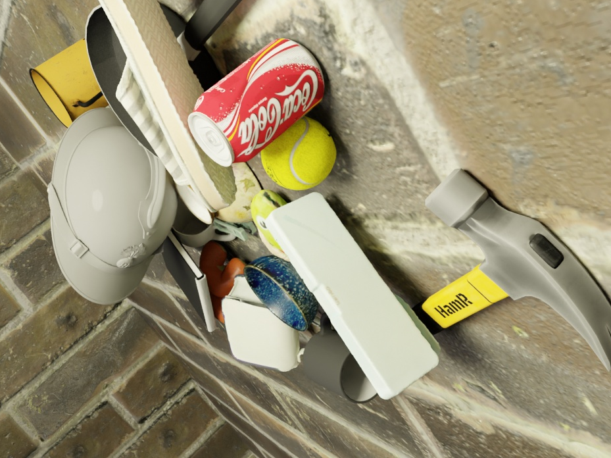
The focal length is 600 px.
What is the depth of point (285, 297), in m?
0.766
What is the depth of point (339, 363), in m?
0.769
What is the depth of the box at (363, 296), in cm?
58.4
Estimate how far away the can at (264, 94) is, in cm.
48.9
